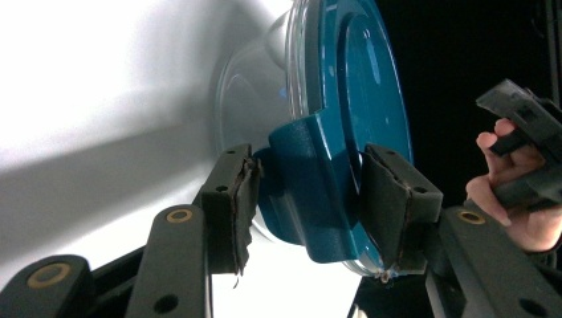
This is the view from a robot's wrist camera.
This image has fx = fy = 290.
Q: the depth at the lid latch located at 312,192?
A: Approximately 9.1 cm
Q: What depth does the camera see pixel 151,85 at?
A: Approximately 11.4 cm
Q: Which is nearer to us in this shot, pixel 176,117 or pixel 439,255?
A: Pixel 439,255
Q: what depth is pixel 343,147 at
A: Approximately 9.4 cm
